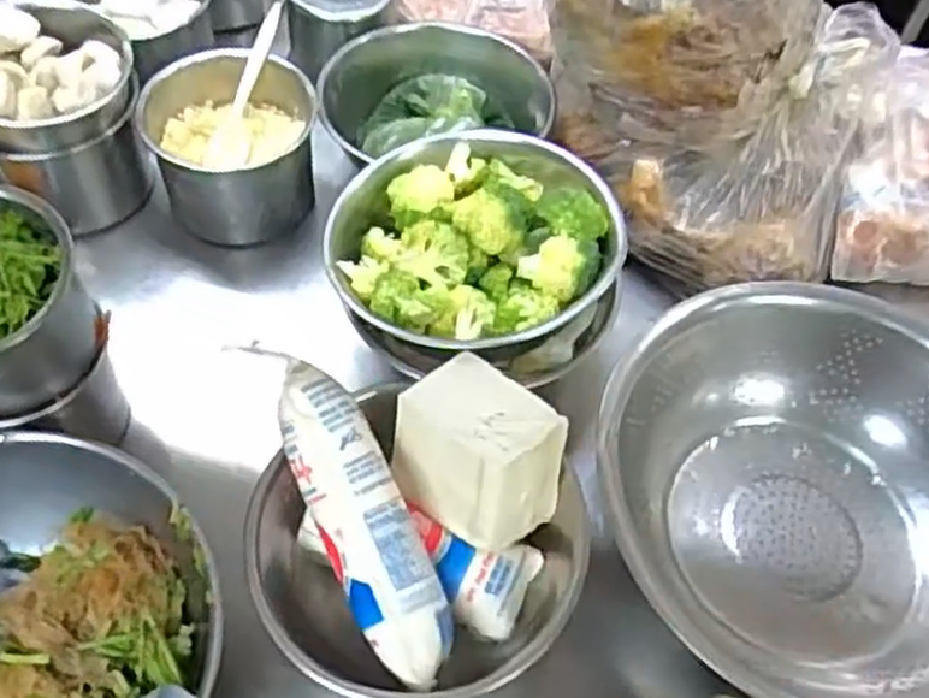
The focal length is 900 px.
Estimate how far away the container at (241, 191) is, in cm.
65.4
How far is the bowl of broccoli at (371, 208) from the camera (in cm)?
54.7
